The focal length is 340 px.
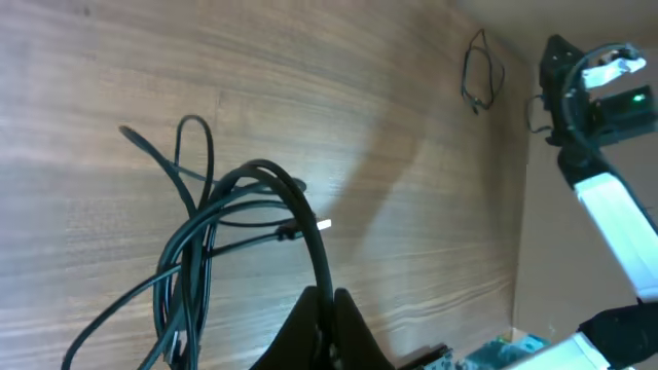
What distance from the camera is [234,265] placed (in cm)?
40.6

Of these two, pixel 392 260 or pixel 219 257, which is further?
pixel 392 260

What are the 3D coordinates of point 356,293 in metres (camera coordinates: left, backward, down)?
(-0.043, -0.549, 0.177)

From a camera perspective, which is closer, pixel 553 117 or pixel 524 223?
pixel 553 117

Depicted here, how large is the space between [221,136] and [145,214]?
0.382 feet

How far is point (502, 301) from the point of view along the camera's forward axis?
0.940m

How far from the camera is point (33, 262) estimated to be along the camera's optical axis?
0.285 meters

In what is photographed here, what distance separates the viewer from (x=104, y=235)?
12.45 inches

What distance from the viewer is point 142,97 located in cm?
33.0

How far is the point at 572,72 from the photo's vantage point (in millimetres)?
550

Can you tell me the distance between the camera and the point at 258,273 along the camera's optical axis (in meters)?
0.428

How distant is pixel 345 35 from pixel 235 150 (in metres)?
0.248

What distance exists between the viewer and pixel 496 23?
74.9 cm

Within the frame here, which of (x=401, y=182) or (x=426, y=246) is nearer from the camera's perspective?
(x=401, y=182)

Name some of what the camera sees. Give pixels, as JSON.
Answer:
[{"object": "strand", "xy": [309, 231]}]

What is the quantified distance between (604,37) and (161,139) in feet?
3.192

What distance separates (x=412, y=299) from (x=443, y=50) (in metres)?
0.500

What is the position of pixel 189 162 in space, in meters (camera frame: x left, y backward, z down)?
(0.153, -0.363, -0.025)
